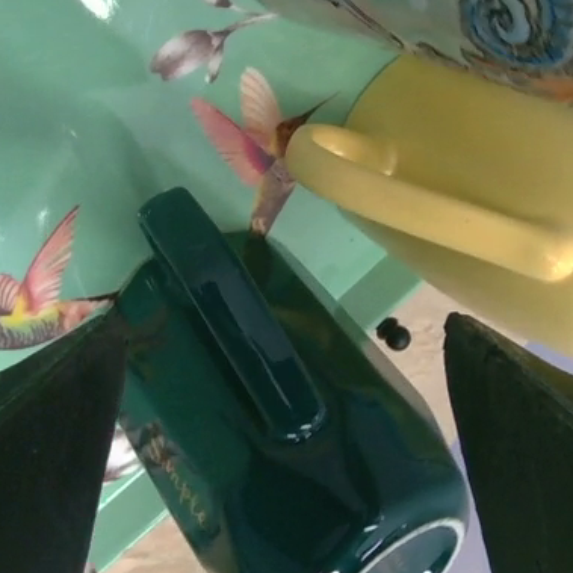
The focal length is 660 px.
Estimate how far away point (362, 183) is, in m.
0.181
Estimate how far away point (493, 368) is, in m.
0.120
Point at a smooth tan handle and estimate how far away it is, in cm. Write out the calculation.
Position in the image: (340, 164)
Edges: (291, 139), (567, 275)
Size in pixels = √((567 − 291)² + (275 − 139)²) = 308 px
Actual size ≈ 8.6 cm
Depth = focal length × actual size ÷ size in pixels = 660 × 8.6 ÷ 308 = 18.4 cm
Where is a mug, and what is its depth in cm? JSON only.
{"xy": [546, 216], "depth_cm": 17.6}
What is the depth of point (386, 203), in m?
0.179
